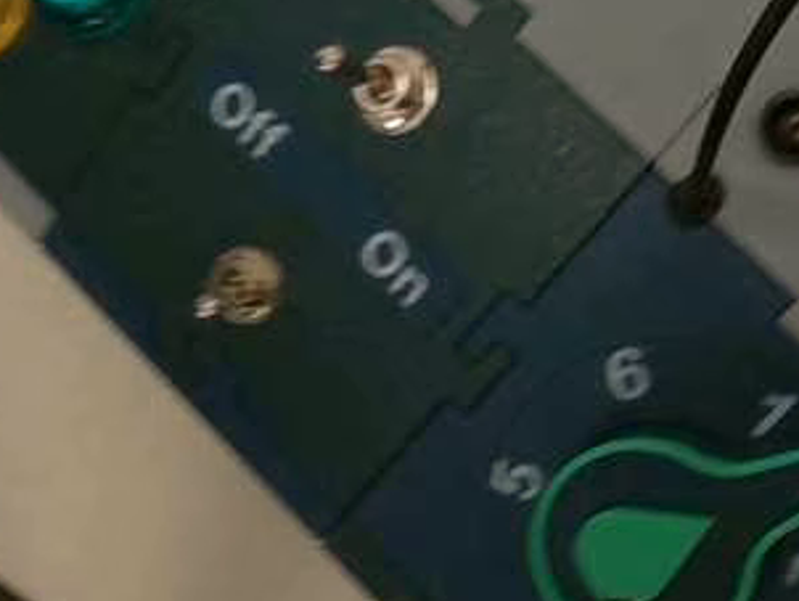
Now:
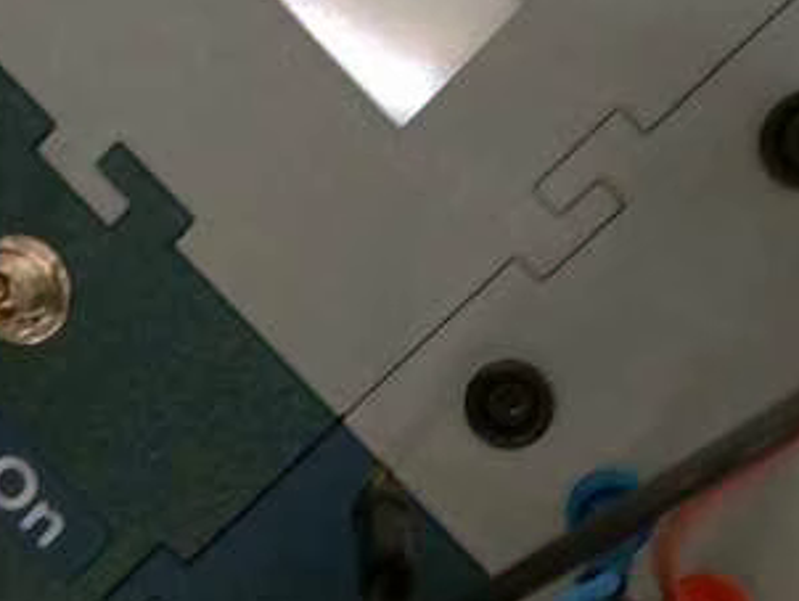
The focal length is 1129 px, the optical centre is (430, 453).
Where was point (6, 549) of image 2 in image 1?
[378, 313]
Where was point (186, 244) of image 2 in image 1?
[525, 36]
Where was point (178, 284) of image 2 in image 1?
[518, 68]
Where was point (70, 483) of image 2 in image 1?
[431, 247]
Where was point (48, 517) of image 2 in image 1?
[413, 280]
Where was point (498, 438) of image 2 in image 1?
[788, 158]
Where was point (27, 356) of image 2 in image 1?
[399, 144]
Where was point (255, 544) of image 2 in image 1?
[581, 283]
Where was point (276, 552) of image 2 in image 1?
[599, 288]
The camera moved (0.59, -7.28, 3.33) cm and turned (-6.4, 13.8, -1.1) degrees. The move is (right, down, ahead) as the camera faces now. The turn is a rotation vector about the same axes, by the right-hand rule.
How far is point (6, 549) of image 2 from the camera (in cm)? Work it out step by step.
In image 1: (378, 313)
Lens distortion: small
Corrected for the turn = (378, 313) rotated by (6.4, -13.8, 1.1) degrees = (97, 170)
Shift in y = 170 − 549 = -379 px
Pixels from centre = 170 − 453 = -283 px
Depth = (focal length × move down − pixels from centre × move ahead) ÷ shift = (1129 × (-7.28) − (-283) × 3.33) ÷ (-379) = (-8219.12 − (-942.39)) ÷ (-379) = -7276.73 ÷ (-379) = 19.2 cm
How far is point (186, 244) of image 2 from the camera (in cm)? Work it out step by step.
In image 1: (525, 36)
Lens distortion: small
Corrected for the turn = (525, 36) rotated by (6.4, -13.8, 1.1) degrees = (259, -119)
Shift in y = -119 − 244 = -363 px
Pixels from centre = -119 − 453 = -572 px
Depth = (focal length × move down − pixels from centre × move ahead) ÷ shift = (1129 × (-7.28) − (-572) × 3.33) ÷ (-363) = (-8219.12 − (-1904.76)) ÷ (-363) = -6314.36 ÷ (-363) = 17.4 cm
